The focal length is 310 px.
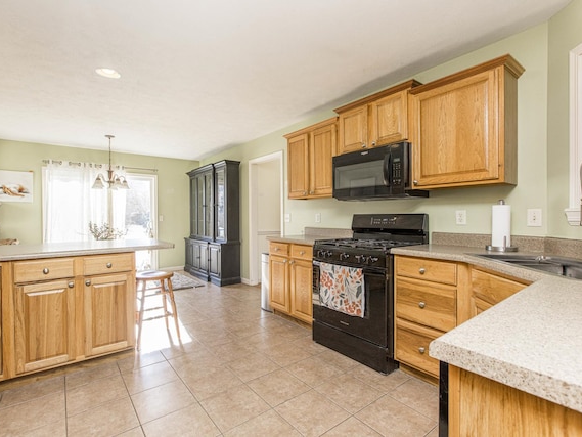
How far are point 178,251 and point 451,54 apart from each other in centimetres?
565

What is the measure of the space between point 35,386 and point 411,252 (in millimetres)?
2768

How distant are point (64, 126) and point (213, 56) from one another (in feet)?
9.59

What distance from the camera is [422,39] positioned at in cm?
221

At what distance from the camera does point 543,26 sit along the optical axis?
206cm

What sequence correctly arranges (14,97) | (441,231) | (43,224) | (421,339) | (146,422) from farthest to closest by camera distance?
1. (43,224)
2. (14,97)
3. (441,231)
4. (421,339)
5. (146,422)

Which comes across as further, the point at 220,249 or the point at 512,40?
the point at 220,249

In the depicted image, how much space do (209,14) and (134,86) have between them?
1.38 m

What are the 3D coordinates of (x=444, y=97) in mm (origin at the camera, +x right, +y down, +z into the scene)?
(1098, -867, 2256)

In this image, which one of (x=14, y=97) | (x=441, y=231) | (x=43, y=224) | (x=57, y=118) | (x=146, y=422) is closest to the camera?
(x=146, y=422)

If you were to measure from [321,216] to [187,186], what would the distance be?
12.5 ft

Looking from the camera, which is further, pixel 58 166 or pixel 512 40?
pixel 58 166

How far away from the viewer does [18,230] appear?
4.73 m

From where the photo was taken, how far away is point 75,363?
238 centimetres

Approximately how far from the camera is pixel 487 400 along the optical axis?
2.10ft

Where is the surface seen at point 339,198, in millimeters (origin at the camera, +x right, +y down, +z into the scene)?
(459, -197, 2993)

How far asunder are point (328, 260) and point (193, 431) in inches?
60.5

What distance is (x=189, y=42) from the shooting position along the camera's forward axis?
2.16 meters

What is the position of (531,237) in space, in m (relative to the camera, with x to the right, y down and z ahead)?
(1.59, 0.13, 2.11)

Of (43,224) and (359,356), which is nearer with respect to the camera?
(359,356)

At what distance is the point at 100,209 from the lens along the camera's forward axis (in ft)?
17.5

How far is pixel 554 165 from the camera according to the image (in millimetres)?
1993

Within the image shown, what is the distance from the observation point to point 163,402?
190 centimetres
